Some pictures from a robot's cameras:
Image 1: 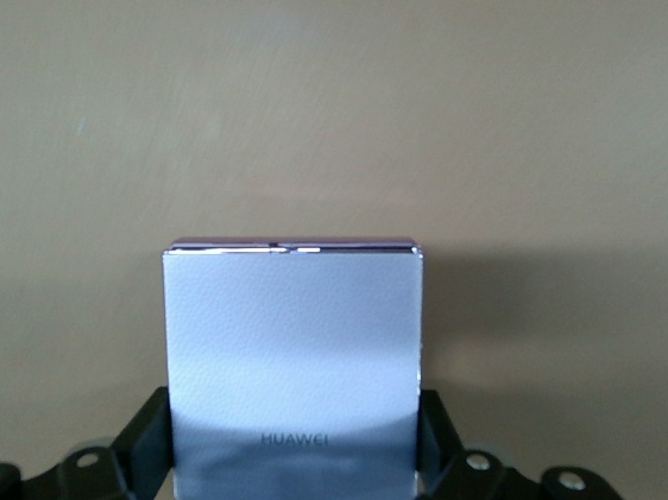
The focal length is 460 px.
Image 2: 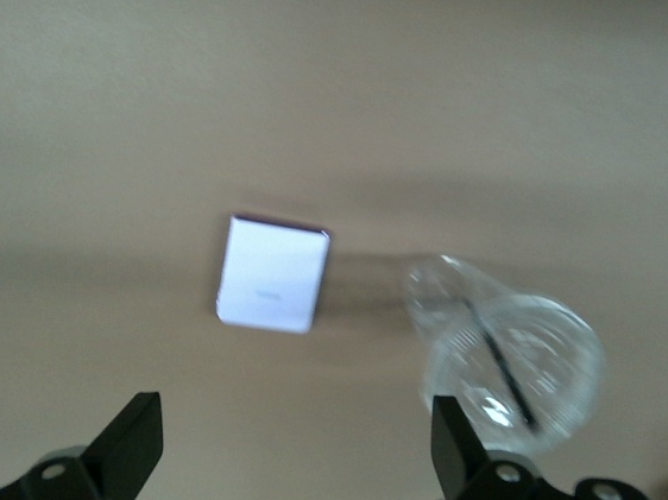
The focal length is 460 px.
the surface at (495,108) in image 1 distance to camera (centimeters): 16.6
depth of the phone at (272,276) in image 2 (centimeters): 36.9
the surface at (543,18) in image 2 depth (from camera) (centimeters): 33.9
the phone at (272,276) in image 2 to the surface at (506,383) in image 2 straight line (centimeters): 19.2
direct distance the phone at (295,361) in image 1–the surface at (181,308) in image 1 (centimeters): 3.6
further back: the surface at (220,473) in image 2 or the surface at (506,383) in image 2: surface at (220,473) in image 2
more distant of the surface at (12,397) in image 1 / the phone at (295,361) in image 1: surface at (12,397) in image 1
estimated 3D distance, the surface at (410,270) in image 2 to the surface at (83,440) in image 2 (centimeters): 32.4
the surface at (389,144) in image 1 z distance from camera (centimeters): 16.8
